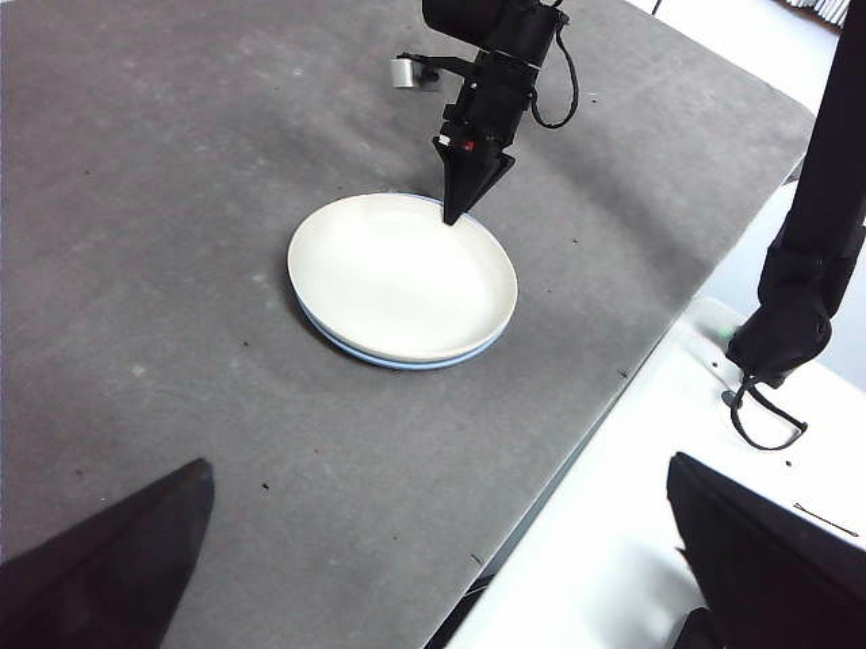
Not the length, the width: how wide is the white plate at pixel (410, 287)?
7.9 inches
